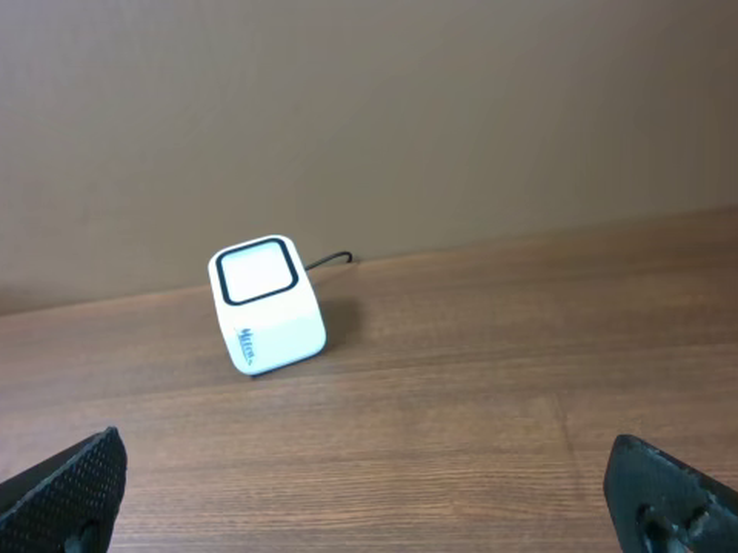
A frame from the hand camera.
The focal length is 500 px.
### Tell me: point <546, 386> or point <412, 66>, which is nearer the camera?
Point <546, 386>

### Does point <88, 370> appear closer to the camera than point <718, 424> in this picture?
No

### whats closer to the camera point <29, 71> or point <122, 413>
Point <122, 413>

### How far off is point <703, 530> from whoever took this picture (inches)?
2.7 inches

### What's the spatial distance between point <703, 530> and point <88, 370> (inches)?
22.9 inches

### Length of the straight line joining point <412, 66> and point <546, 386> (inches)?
14.1 inches

